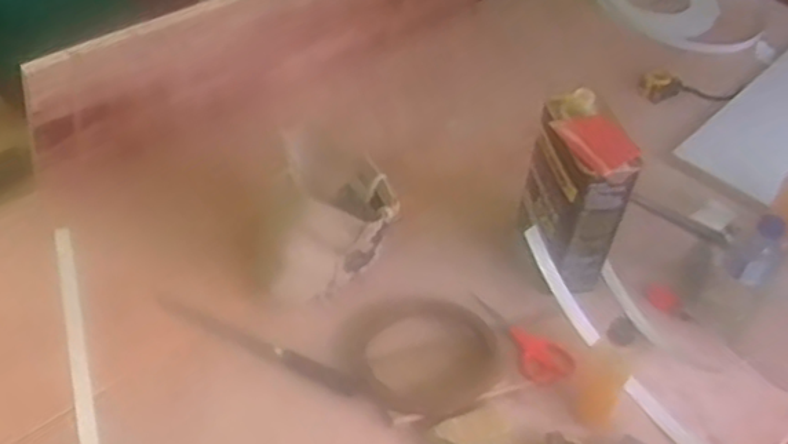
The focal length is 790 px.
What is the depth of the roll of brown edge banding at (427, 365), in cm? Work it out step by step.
Opposite edges: (338, 353), (498, 353)
True size across the view ~ 21.1 cm
Size in the image = 498 - 338 = 160 px
Depth = focal length * true size / size in the image = 790 * 21.1 / 160 = 104.2 cm
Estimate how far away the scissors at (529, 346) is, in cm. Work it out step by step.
Opposite edges: (476, 300), (572, 358)
True size across the view ~ 14.9 cm
Size in the image = sqrt((572 - 476)**2 + (358 - 300)**2) = 112 px
Depth = focal length * true size / size in the image = 790 * 14.9 / 112 = 105.1 cm
